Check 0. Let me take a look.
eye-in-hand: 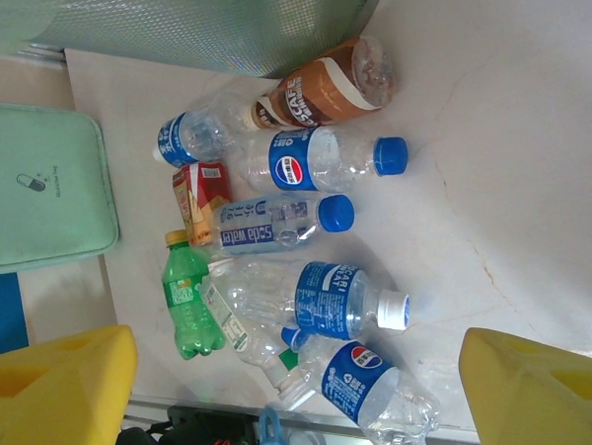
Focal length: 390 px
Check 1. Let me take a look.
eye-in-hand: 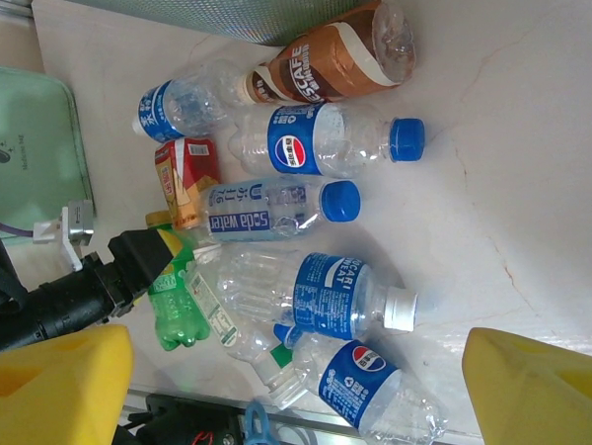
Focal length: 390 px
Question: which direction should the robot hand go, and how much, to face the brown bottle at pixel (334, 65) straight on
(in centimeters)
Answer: right 2.5, then up 4.1

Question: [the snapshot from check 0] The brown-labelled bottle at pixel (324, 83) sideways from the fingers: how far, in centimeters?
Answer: right 2.1

